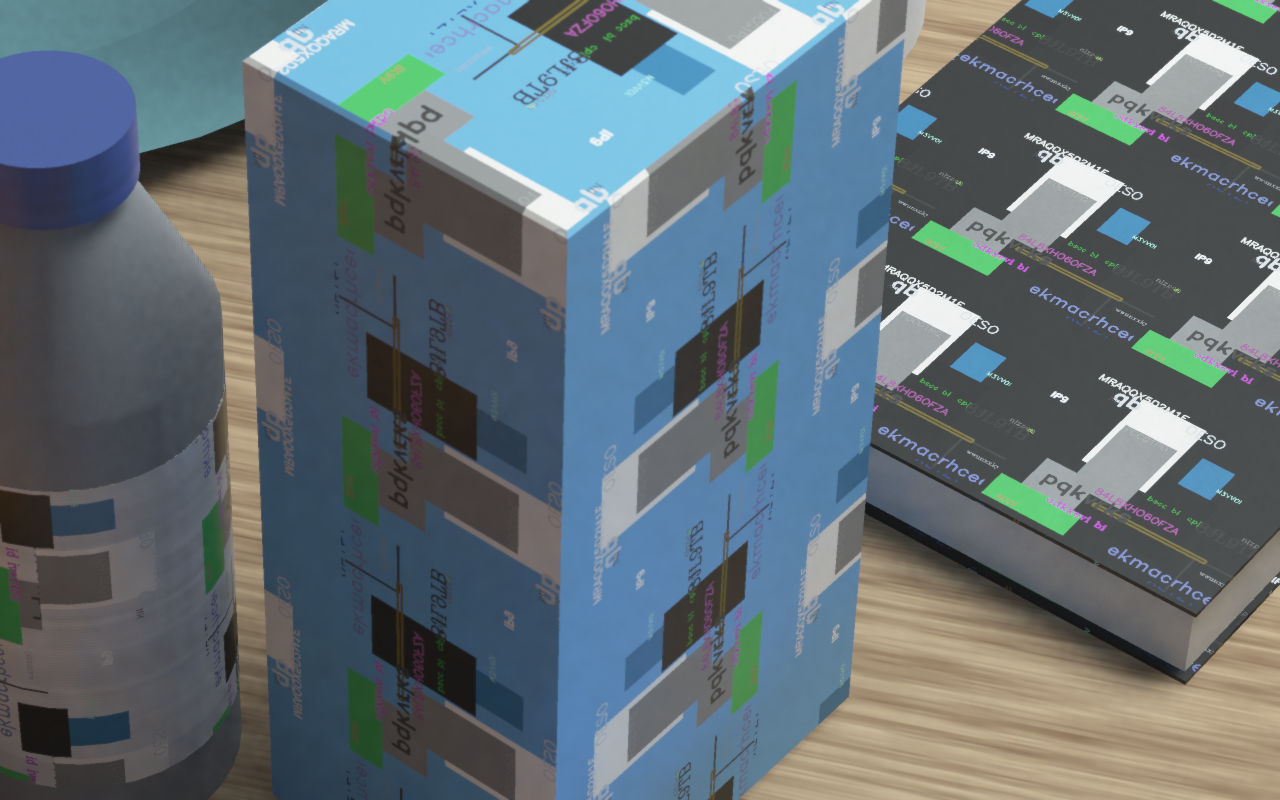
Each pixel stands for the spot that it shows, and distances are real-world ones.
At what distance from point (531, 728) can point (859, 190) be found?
0.342 ft

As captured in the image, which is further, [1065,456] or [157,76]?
[157,76]

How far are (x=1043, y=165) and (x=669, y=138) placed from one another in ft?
0.812

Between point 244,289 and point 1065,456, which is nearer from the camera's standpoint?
point 1065,456

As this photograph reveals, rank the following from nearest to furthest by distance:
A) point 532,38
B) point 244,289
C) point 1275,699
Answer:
point 532,38 → point 1275,699 → point 244,289

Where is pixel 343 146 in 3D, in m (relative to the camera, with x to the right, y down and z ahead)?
(-0.046, -0.039, 0.702)

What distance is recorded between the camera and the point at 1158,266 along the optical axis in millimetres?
907

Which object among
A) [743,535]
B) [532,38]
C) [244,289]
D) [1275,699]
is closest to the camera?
[532,38]

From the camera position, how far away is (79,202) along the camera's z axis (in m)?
0.728

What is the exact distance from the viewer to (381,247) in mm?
710

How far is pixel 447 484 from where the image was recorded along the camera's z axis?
73.3 centimetres

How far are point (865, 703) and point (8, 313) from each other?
192 mm

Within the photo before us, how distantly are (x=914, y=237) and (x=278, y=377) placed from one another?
20.2cm

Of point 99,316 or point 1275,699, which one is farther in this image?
point 1275,699

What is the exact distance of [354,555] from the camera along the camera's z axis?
29.98 inches

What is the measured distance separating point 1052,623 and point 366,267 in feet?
0.652

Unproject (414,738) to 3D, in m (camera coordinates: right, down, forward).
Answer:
(-0.039, 0.058, 0.780)

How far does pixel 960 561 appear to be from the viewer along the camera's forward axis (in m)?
0.870

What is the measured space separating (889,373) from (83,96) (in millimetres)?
206

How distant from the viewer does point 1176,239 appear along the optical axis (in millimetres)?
913

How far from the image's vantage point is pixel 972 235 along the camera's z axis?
0.913 metres

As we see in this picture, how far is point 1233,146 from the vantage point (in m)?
0.935

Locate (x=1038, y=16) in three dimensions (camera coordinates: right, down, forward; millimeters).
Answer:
(85, -81, 966)
